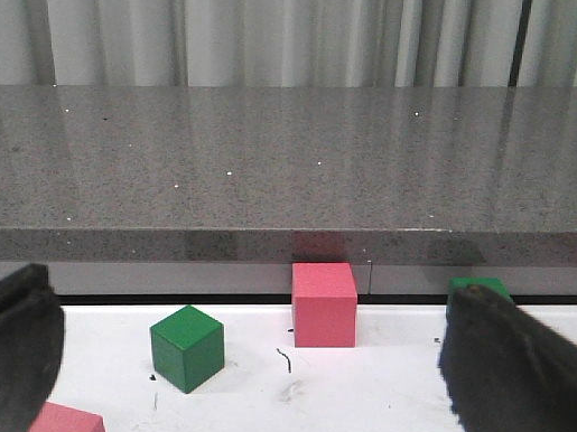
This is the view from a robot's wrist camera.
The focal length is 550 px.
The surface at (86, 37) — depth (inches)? 42.4in.
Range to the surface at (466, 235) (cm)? 57.5cm.
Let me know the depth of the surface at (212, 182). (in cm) 66.9cm.
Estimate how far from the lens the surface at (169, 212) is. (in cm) 59.6cm.
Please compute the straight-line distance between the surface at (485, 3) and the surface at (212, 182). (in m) 0.719m.
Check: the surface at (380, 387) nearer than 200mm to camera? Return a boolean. False
